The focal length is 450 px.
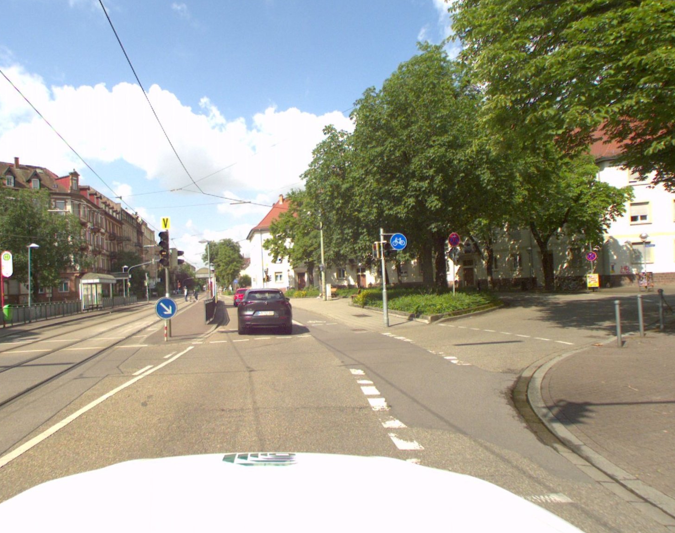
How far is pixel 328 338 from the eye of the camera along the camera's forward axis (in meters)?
13.0

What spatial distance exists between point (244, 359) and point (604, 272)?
3879 cm

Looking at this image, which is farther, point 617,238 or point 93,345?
point 617,238

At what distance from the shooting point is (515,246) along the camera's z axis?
49708 mm

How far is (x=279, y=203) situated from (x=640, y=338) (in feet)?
214

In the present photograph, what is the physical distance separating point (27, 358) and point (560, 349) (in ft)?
38.9

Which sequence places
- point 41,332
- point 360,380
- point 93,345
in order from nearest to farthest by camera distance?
1. point 360,380
2. point 93,345
3. point 41,332

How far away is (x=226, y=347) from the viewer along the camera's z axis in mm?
11214

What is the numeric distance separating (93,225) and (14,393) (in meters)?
71.1

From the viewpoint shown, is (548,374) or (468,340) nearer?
(548,374)

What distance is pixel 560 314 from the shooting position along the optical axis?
17851mm

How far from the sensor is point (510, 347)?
1047 cm

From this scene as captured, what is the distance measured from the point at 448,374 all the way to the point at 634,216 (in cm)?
4309

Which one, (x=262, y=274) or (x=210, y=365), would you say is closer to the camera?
(x=210, y=365)

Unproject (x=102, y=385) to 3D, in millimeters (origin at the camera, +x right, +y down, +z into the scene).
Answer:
(-3773, 1885, 6553)

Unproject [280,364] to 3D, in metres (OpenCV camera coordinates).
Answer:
(-1.16, 1.87, 8.55)

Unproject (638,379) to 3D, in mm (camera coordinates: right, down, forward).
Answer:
(4122, 1589, 7194)

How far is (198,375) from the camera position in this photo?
7.37 metres

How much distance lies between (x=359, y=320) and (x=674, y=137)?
12.2 metres

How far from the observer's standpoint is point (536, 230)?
4018 cm

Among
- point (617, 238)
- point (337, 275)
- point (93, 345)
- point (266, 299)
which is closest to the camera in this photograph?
point (93, 345)

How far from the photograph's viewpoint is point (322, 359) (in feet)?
30.1

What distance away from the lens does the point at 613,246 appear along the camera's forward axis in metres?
39.9
